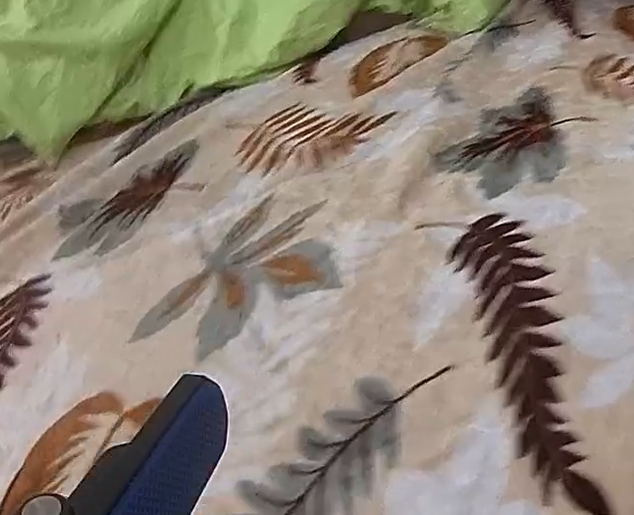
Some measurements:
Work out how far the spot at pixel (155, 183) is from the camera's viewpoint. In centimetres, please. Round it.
about 57 centimetres

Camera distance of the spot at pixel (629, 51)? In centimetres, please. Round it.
about 59 centimetres

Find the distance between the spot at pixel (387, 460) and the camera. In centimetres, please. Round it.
about 29 centimetres

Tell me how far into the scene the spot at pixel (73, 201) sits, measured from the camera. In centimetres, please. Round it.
about 58 centimetres

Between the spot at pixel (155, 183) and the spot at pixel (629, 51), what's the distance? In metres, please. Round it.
about 0.53 metres

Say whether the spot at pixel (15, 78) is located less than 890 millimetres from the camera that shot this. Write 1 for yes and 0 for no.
1

